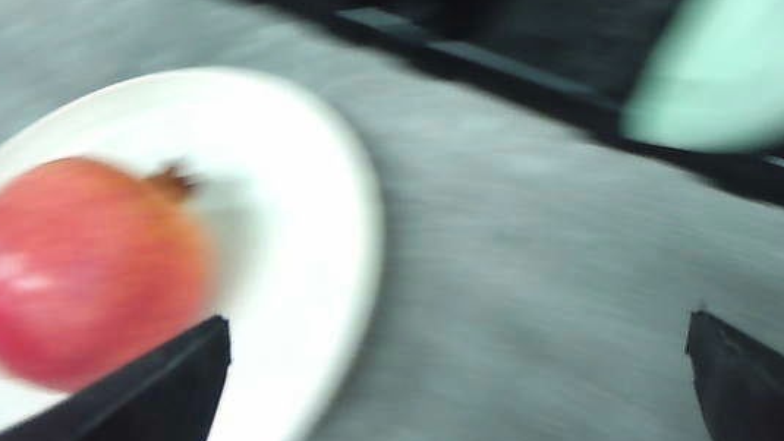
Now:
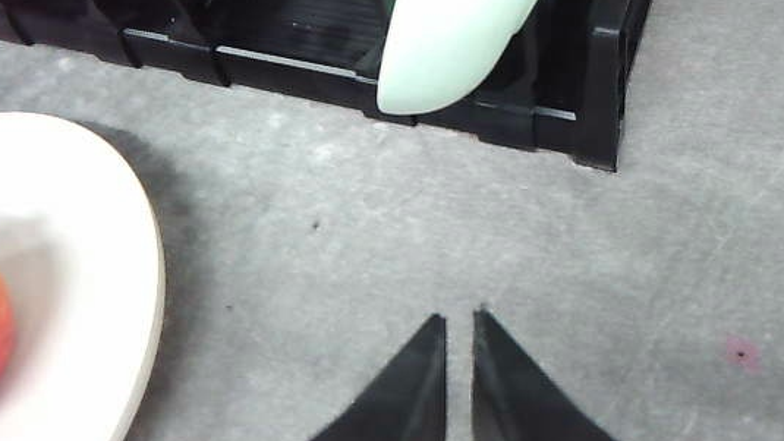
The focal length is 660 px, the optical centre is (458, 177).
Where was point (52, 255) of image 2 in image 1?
[248, 218]
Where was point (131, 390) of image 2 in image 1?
[325, 371]
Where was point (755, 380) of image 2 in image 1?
out of view
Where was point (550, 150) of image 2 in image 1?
[775, 202]
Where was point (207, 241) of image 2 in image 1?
[398, 232]
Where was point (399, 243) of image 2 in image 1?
[599, 272]
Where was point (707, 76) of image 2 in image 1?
out of view
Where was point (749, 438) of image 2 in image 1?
out of view
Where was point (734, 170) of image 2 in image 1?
out of view
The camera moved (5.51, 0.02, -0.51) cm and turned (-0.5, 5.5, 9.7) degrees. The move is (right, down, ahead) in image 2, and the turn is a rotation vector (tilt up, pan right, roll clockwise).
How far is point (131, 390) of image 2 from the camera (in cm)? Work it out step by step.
In image 1: (325, 371)
Lens distortion: small
With the camera's turn undone = (325, 371) rotated by (0.5, -5.5, -9.7) degrees = (294, 394)
Parallax in x = 294 - 131 = 163 px
Pixels from centre = 294 - 458 = -164 px
Depth = (focal length * move right - pixels from centre * move ahead) / parallax = (660 * 5.51 - (-164) * (-0.51)) / 163 = (3636.6 - 83.64) / 163 = 3552.96 / 163 = 21.8 cm
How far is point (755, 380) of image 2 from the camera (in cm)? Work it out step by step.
In image 1: out of view, so can't triangulate
Estimated depth: about 20.5 cm
